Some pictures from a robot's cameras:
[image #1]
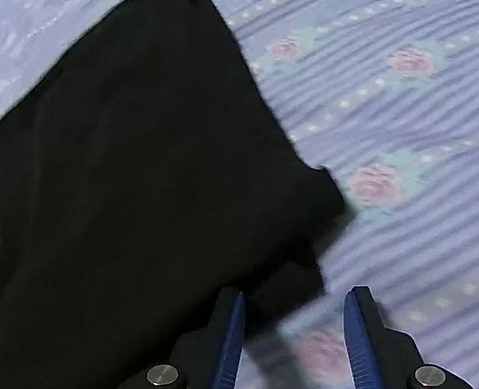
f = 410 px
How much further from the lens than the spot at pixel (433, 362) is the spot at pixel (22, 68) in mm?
278
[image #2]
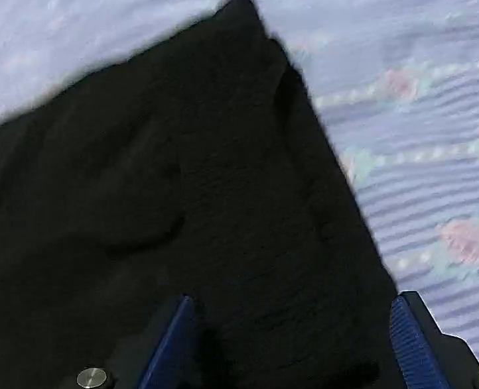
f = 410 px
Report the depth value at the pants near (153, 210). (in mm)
186
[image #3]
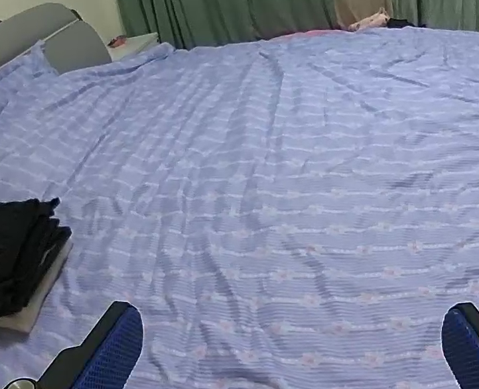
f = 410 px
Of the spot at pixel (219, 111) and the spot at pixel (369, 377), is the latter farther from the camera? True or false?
false
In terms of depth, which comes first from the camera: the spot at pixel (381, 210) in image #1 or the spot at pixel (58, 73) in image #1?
spot at pixel (381, 210) in image #1
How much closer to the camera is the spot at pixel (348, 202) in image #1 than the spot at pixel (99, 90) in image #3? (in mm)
1233
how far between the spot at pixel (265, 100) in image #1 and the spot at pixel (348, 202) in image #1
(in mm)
67
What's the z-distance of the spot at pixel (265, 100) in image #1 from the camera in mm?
186
